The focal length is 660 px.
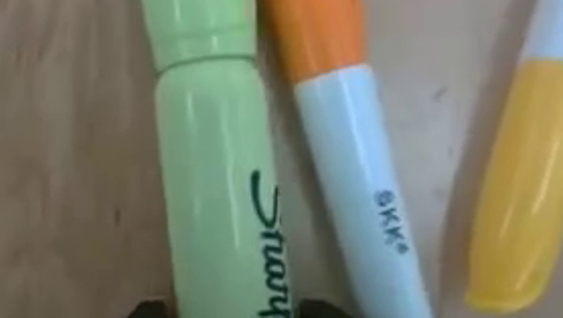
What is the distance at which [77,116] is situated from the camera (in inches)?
4.07

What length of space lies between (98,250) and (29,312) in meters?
0.016

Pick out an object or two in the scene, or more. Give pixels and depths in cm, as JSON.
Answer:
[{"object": "green highlighter", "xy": [217, 207], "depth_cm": 9.1}]

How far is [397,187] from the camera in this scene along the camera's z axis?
0.102 m

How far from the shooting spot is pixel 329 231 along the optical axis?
0.356 feet

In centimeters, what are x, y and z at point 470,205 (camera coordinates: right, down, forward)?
(3.0, 0.8, 11.1)

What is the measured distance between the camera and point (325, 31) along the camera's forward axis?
10.3cm

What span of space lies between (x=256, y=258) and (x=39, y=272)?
38 mm

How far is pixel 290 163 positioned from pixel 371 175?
1.4 centimetres

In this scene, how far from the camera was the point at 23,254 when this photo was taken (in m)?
0.102

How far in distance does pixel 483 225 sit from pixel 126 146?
5.7cm

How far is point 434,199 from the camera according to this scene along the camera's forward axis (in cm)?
11.1

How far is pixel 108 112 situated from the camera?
10.4cm

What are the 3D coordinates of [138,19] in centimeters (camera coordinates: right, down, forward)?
(-2.3, -2.2, 10.5)

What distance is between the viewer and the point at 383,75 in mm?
110
